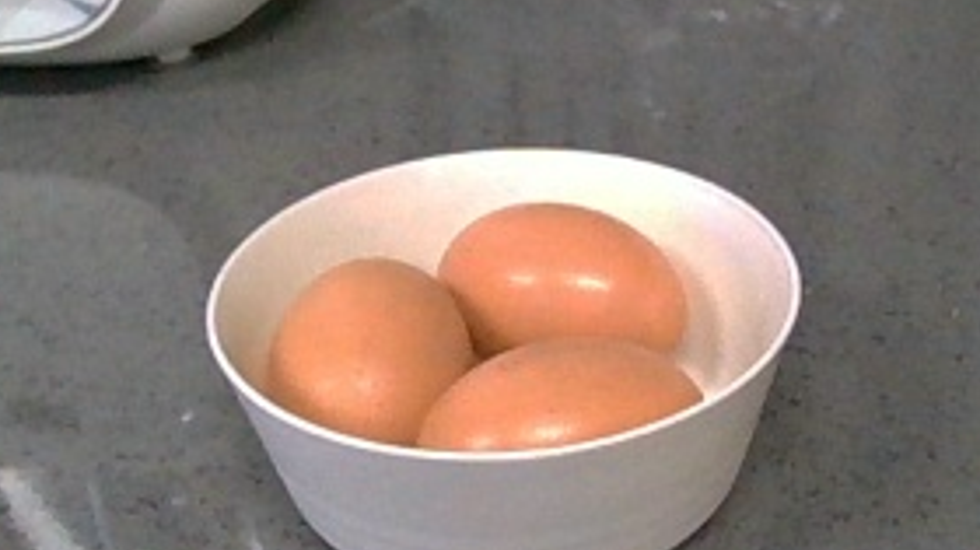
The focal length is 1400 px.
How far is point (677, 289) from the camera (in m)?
0.31
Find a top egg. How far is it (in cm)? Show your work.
Location: (537, 267)
Edge pixels: (439, 278), (680, 278)
Span in the image = 680 - 439 = 241 px
Real span ≈ 5.3 cm
Distance from the camera = focal length × real span / span in the image = 1400 × 5.3 / 241 = 30.8 cm
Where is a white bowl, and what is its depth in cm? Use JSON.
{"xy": [484, 527], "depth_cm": 24.5}
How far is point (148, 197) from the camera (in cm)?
41.9
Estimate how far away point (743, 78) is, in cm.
49.4
